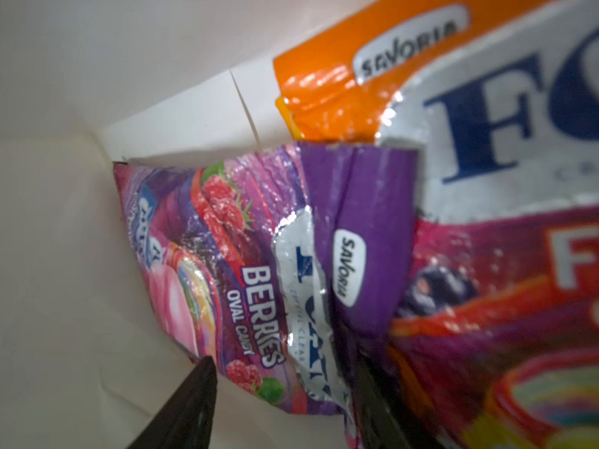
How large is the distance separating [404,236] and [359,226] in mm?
12

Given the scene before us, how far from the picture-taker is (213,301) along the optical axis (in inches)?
4.17

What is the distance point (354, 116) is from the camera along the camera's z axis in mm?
69

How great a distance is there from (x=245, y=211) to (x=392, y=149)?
0.188ft

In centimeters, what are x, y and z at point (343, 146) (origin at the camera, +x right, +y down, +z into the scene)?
(1.2, -2.0, 7.1)

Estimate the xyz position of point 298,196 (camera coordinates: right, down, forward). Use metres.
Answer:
(-0.001, -0.009, 0.088)

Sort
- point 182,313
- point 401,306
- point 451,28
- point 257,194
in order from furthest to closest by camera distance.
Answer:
point 182,313 → point 257,194 → point 401,306 → point 451,28

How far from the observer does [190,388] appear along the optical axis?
7.4 cm

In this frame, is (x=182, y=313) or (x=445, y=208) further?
(x=182, y=313)

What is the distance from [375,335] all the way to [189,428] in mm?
59

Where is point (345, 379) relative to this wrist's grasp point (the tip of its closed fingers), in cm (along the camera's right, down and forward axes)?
(2.3, 0.3, 0.1)

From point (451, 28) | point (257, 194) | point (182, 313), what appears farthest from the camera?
point (182, 313)

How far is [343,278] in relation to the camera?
81 mm

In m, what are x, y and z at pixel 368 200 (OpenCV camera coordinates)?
(0.018, -0.006, 0.070)

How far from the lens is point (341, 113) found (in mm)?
71

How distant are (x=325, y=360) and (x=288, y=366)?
0.062ft

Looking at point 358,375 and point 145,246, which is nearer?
point 358,375

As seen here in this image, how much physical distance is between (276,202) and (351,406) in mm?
77

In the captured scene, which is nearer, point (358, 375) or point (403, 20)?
point (403, 20)

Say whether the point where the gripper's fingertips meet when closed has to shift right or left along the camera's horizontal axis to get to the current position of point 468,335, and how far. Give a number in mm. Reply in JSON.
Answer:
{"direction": "right", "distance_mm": 47}

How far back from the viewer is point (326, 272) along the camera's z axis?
88 mm

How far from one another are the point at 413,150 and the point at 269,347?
89mm

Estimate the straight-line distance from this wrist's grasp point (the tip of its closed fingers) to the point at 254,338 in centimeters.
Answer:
1.9

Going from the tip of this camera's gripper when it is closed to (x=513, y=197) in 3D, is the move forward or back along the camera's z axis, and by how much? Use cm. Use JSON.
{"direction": "back", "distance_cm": 3.9}

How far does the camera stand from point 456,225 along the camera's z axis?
0.204ft

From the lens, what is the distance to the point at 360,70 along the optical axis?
2.48 inches

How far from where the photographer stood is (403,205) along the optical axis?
0.067m
